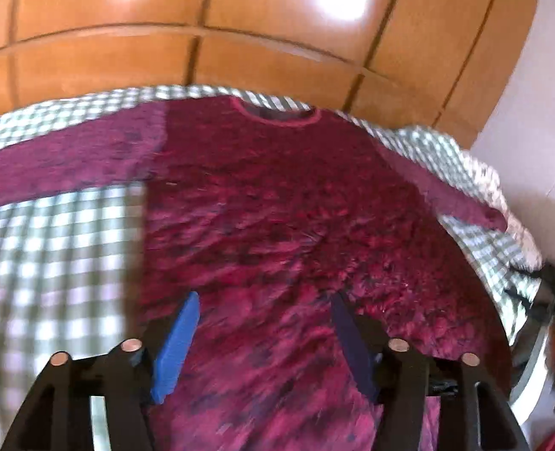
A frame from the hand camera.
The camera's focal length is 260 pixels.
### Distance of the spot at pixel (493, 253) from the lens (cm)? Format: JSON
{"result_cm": 43.0}

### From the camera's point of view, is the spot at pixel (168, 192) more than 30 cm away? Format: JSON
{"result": false}

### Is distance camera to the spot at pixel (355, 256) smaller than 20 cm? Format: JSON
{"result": false}

